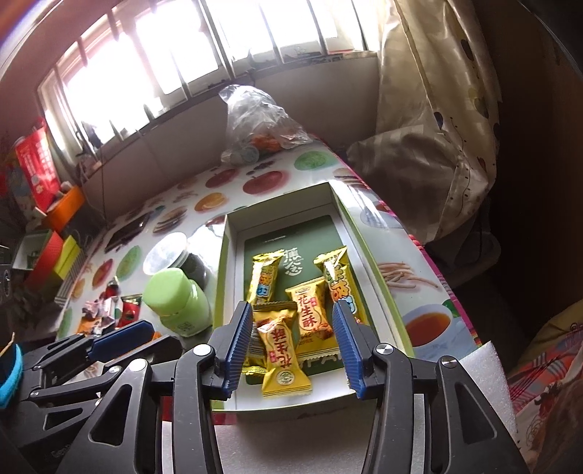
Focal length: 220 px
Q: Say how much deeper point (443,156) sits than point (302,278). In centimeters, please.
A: around 19.5 cm
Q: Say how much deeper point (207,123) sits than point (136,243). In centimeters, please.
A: around 12.1 cm
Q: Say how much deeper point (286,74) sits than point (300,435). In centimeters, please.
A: around 36.7 cm
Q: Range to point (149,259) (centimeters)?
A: around 24.4 cm
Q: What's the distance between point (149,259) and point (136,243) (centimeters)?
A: around 25.1 cm
